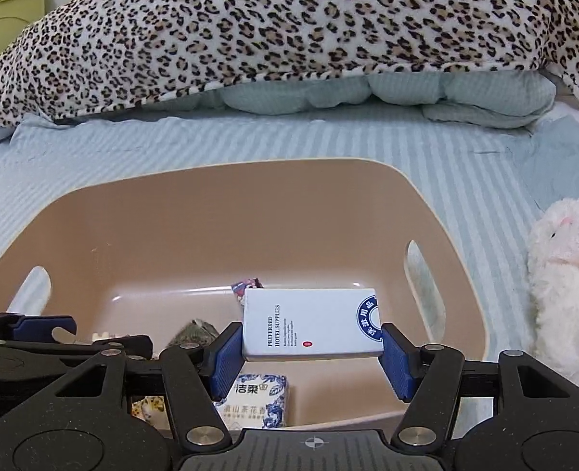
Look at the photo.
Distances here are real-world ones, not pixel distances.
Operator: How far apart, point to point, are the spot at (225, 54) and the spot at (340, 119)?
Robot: 24 cm
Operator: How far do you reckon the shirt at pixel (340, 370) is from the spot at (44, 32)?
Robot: no shirt in this image
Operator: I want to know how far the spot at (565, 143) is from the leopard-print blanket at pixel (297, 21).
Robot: 50 cm
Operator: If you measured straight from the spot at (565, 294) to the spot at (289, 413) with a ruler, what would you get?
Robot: 20 cm
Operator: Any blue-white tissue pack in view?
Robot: yes
